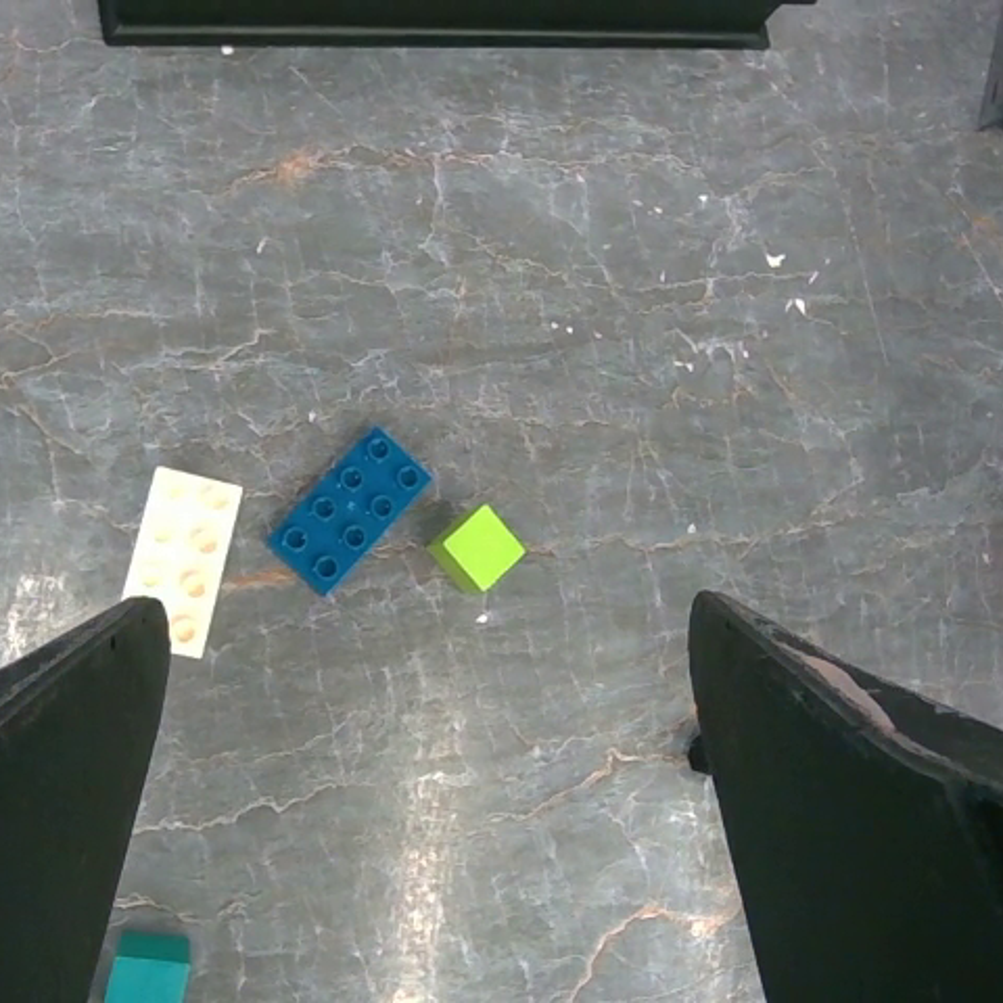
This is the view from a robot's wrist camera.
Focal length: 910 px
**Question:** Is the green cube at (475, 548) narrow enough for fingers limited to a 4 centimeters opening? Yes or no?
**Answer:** yes

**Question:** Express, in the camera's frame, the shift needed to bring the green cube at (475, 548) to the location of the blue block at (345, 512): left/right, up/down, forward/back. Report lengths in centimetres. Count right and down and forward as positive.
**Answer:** (-5.0, -1.4, +0.3)

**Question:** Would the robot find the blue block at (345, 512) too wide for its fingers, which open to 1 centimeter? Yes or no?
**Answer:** yes

